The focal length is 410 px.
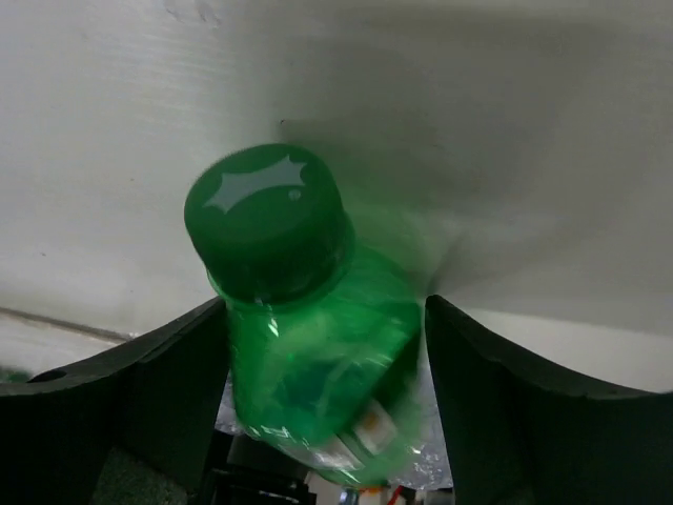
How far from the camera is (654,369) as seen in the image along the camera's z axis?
17.1 cm

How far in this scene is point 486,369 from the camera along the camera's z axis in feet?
0.28

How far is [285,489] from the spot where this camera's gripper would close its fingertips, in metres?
0.23

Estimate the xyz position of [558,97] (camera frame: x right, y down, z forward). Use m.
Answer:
(0.038, -0.027, 0.072)

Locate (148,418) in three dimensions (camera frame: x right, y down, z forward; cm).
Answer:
(-4.1, 3.5, 8.5)

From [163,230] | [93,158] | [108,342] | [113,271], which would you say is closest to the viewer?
[93,158]

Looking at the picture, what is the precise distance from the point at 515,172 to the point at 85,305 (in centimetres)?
27.2

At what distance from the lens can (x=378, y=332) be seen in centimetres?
11.1

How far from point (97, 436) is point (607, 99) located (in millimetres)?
104

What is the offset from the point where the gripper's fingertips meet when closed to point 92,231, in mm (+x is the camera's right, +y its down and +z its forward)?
(-93, -26, 11)

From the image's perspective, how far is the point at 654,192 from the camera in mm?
87

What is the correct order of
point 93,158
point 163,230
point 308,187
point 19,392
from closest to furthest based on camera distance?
point 19,392 → point 308,187 → point 93,158 → point 163,230

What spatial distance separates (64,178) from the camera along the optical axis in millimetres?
129

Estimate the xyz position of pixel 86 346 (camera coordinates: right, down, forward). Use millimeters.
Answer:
(-233, 87, 368)

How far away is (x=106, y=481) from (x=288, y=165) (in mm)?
68

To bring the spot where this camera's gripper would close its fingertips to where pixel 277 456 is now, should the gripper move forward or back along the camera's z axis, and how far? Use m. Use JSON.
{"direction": "forward", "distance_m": 0.157}

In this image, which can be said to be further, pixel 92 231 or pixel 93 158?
pixel 92 231

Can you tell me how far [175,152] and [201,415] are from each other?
2.84 inches

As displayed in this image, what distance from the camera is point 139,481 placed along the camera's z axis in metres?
0.08

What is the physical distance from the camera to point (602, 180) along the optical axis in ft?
0.28

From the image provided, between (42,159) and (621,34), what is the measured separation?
14.5 cm

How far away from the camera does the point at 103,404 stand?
70 millimetres

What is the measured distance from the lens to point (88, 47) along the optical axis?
0.270 ft

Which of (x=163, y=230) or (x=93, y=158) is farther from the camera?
(x=163, y=230)

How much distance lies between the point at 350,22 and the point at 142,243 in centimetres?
12.8

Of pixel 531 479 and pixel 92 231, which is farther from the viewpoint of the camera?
pixel 92 231

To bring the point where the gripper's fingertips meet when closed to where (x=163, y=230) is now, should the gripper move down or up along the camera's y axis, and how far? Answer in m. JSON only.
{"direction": "up", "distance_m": 0.026}
